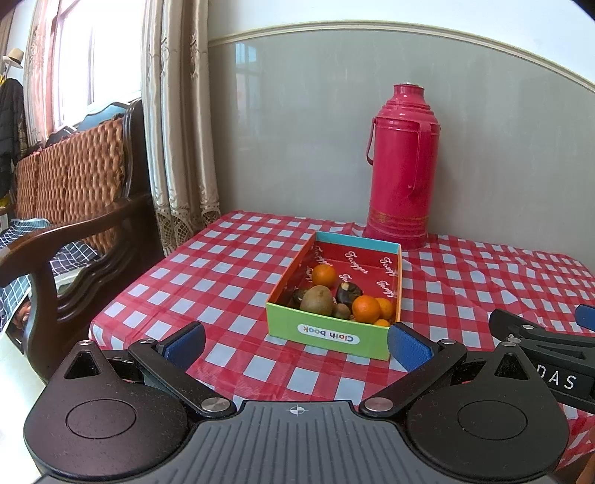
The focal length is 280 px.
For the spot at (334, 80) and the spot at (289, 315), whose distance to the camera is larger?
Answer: The spot at (334, 80).
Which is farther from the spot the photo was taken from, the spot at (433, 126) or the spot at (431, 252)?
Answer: The spot at (431, 252).
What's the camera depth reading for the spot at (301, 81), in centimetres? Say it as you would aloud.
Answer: Sixty-three centimetres.
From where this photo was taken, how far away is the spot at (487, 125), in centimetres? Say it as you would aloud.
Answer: Fifty-two centimetres.
